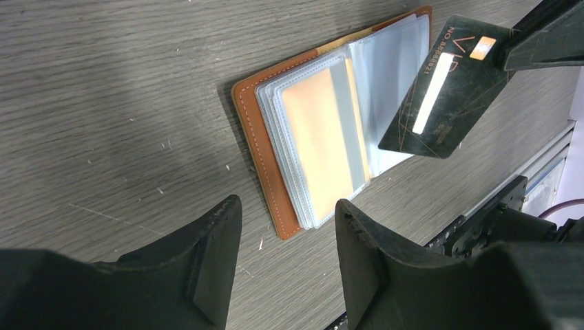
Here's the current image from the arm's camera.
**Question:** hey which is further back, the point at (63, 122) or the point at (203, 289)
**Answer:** The point at (63, 122)

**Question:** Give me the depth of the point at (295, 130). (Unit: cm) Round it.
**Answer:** ~16 cm

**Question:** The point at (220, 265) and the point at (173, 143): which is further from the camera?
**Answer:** The point at (173, 143)

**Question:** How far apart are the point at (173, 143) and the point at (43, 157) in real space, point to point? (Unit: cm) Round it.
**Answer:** ~5 cm

